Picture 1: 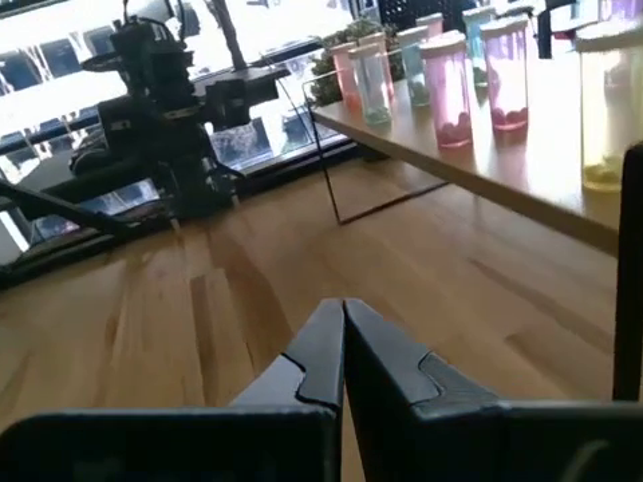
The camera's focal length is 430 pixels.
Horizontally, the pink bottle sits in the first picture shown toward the right.
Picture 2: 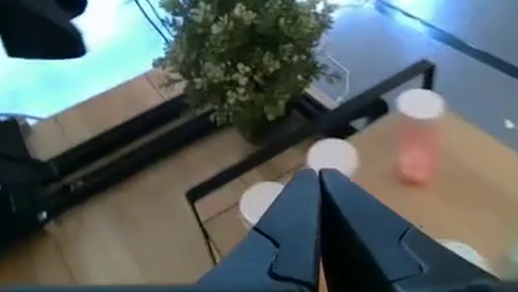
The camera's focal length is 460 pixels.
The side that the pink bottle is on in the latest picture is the right.
